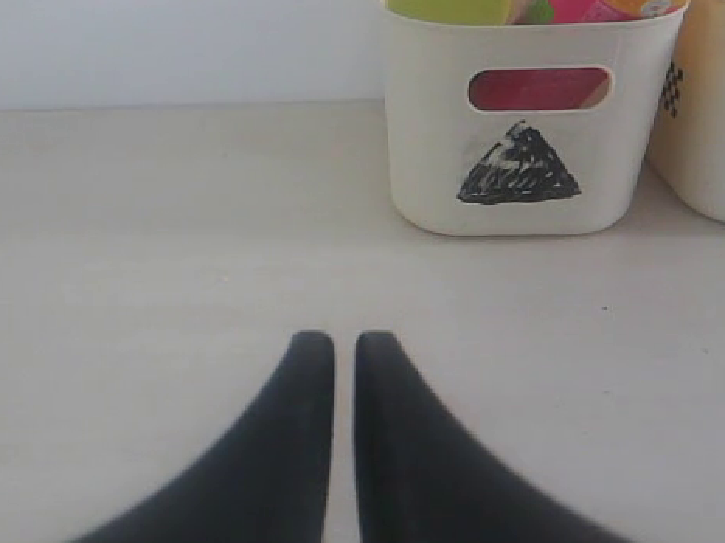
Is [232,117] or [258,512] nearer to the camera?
[258,512]

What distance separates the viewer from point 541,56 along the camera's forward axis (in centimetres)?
39.9

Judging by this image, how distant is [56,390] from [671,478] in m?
0.29

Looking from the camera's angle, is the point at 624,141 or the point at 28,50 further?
the point at 28,50

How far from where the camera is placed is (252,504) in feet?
0.23

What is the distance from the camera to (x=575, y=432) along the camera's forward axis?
1.189 ft

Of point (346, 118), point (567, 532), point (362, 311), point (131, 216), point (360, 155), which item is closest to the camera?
point (567, 532)

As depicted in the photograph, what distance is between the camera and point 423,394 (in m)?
0.10

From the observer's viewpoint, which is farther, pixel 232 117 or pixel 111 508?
pixel 232 117

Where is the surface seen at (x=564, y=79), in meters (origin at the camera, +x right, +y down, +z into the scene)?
(0.110, -0.104, 0.412)

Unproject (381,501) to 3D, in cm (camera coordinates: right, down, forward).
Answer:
(0.2, 2.1, 7.1)

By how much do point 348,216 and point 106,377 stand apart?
0.19 meters

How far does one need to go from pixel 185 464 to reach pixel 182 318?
102 millimetres

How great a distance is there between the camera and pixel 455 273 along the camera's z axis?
1.513ft

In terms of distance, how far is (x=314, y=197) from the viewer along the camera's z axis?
535 mm

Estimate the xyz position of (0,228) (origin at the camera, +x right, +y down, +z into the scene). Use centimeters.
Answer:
(-24.0, -2.9, 50.8)

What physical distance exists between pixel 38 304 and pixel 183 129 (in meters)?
0.23

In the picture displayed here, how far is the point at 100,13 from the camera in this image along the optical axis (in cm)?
61.9

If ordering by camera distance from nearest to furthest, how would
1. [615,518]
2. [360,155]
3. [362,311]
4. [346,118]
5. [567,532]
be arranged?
[567,532] → [615,518] → [362,311] → [360,155] → [346,118]

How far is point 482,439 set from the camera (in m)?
0.36

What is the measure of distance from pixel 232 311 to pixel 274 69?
11.58 inches

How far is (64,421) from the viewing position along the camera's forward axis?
1.219 feet

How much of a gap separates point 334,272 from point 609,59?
0.20 metres
